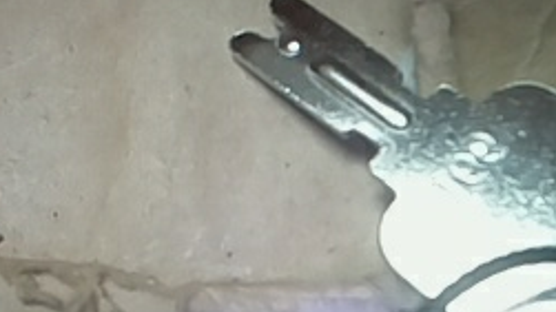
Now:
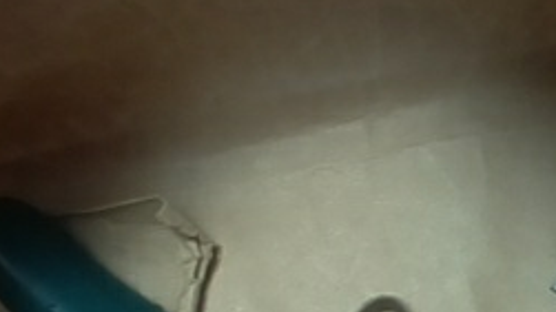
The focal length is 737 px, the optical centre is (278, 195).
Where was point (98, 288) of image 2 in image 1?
out of view
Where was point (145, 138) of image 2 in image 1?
out of view
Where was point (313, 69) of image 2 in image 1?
out of view
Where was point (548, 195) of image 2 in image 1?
out of view
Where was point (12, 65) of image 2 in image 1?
out of view
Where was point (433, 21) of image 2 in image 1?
out of view
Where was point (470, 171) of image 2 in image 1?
out of view
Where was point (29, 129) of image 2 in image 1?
out of view
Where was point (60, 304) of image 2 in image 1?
out of view
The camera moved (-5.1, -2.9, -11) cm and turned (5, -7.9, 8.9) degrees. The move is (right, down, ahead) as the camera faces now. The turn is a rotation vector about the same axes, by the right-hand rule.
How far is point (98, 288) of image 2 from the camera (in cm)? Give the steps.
Same point in image 1: out of view, so can't triangulate
Depth by eye: about 18.9 cm
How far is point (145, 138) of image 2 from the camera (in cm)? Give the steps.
Same point in image 1: out of view, so can't triangulate
Depth by eye: about 21.5 cm
